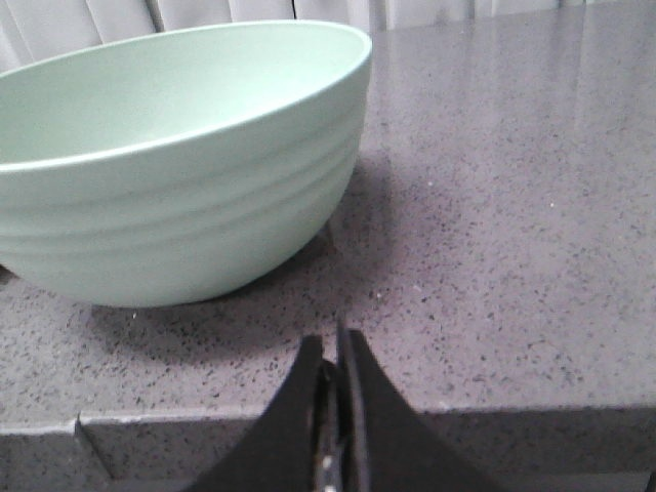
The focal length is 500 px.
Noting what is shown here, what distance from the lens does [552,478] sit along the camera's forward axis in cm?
18.0

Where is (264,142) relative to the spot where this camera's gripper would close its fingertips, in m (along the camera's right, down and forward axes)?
(-0.022, -0.061, 0.044)

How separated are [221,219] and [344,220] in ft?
0.404

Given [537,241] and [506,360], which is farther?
[537,241]

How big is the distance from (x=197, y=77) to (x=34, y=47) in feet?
1.899

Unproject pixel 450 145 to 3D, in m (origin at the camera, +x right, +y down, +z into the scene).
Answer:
(0.088, -0.062, 0.353)

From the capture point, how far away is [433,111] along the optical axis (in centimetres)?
41.3

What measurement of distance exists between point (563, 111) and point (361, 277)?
9.37 inches

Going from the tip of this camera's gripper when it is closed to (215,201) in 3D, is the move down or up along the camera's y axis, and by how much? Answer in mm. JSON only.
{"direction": "up", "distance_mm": 43}

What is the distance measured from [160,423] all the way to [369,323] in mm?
89

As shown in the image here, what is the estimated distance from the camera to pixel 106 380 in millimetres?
207

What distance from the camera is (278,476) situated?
0.064 meters

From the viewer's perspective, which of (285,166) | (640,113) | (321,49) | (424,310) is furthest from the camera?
(640,113)

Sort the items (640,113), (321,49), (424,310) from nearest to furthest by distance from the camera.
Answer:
(424,310) → (321,49) → (640,113)

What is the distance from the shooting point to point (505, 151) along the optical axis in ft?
1.094

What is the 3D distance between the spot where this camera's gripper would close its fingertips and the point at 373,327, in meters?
0.096

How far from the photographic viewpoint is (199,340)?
0.218 metres

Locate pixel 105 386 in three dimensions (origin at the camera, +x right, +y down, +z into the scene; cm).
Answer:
(-8.8, 6.1, 20.4)

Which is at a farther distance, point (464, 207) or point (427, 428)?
point (464, 207)

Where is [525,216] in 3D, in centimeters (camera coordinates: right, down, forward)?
(10.5, -0.9, 26.5)

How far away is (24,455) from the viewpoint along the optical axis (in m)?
0.195

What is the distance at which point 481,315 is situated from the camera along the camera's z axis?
209 millimetres

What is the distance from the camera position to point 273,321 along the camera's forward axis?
222mm

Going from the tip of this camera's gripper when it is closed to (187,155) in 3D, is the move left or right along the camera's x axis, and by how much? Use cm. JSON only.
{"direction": "left", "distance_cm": 4.3}

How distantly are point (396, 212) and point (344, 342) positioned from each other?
7.34 inches

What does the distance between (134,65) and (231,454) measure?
0.941 ft
